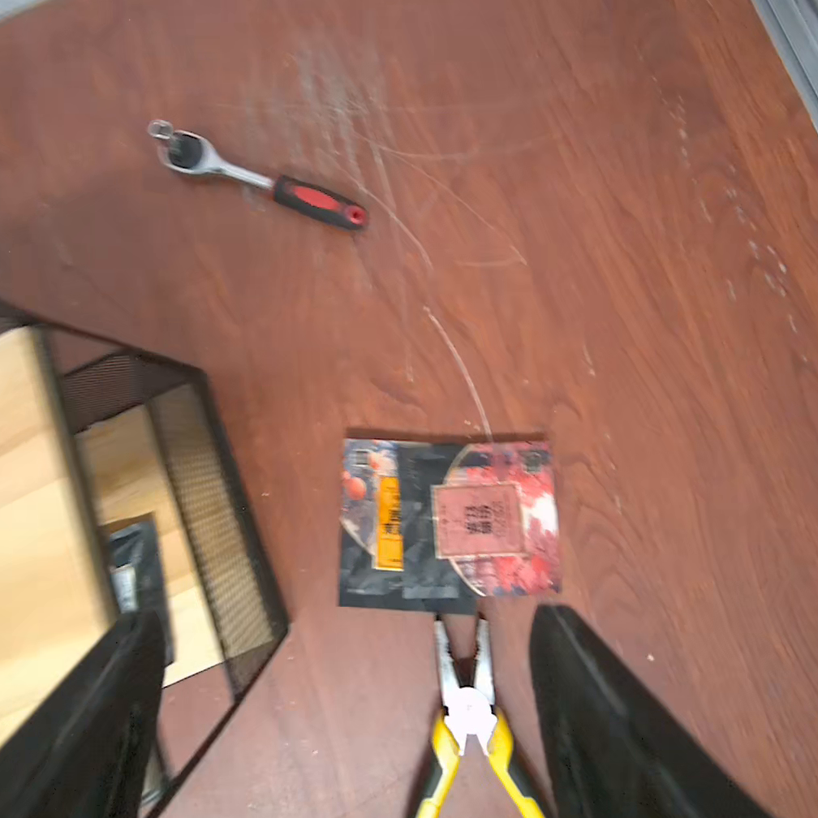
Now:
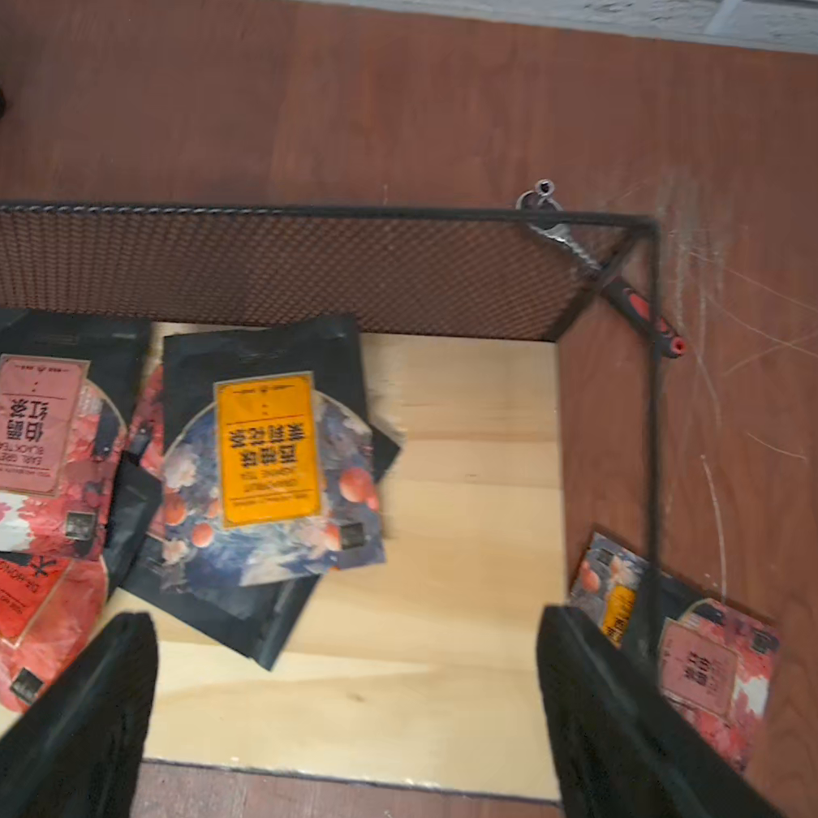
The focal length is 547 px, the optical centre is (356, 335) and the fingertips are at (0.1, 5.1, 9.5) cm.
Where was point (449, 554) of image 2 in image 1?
out of view
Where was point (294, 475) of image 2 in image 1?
out of view
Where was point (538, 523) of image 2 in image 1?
[45, 527]
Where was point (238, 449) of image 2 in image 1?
out of view
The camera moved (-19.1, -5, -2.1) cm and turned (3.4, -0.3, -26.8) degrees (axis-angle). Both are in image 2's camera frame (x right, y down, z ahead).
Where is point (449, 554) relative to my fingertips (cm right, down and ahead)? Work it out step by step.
In image 1: out of view, so can't triangulate
Depth ≈ 20.4 cm
Right of the camera ≈ 3.5 cm
Down from the camera ≈ 7.6 cm
Offset = (right, down, depth) - fingertips = (3.5, 7.6, 20.4) - (0.1, 5.1, 9.5) = (3.4, 2.5, 10.9) cm
Would closing now pinch that exact spot? no
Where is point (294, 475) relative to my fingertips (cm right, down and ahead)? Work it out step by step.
In image 1: out of view, so can't triangulate
Depth ≈ 20.0 cm
Right of the camera ≈ -2.3 cm
Down from the camera ≈ 4.8 cm
Offset = (right, down, depth) - fingertips = (-2.3, 4.8, 20.0) - (0.1, 5.1, 9.5) = (-2.4, -0.3, 10.5) cm
Would closing now pinch that exact spot? no
